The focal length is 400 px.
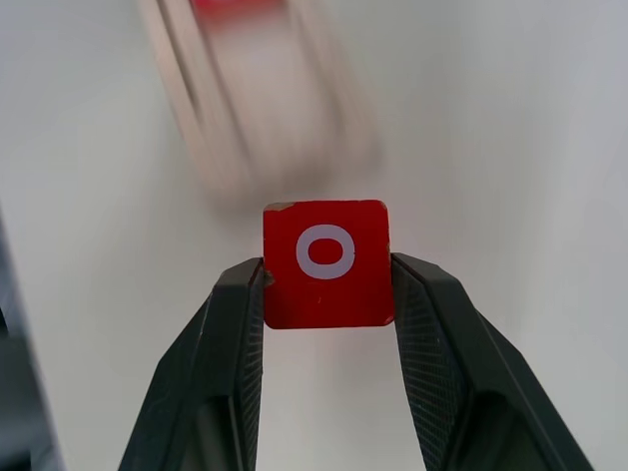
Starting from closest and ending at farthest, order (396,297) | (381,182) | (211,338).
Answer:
(211,338)
(396,297)
(381,182)

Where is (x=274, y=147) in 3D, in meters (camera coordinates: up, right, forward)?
(0.032, -0.015, 0.144)

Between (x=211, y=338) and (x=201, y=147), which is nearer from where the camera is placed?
(x=211, y=338)

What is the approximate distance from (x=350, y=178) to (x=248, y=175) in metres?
0.037

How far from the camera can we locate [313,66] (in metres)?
0.150

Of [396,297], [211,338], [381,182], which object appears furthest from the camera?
[381,182]

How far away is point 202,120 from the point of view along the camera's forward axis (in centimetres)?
15.0

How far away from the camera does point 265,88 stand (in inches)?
5.84

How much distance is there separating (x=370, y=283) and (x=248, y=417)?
0.043m

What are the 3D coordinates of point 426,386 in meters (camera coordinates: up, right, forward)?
(-0.028, 0.021, 0.072)

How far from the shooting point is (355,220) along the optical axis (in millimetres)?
98

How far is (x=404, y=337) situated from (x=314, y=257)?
2.8 cm

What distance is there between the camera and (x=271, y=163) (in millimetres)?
143

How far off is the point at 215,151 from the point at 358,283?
8.3 centimetres

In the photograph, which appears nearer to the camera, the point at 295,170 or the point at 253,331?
the point at 253,331

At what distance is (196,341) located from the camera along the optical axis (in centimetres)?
6.5

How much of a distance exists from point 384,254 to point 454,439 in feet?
0.145

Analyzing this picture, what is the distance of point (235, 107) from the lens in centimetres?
15.0

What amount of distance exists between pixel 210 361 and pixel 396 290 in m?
0.047

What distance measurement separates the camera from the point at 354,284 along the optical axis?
94mm

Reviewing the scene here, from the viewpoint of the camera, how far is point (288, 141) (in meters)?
0.144

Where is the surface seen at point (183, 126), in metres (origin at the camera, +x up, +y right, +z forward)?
(0.042, -0.050, 0.150)
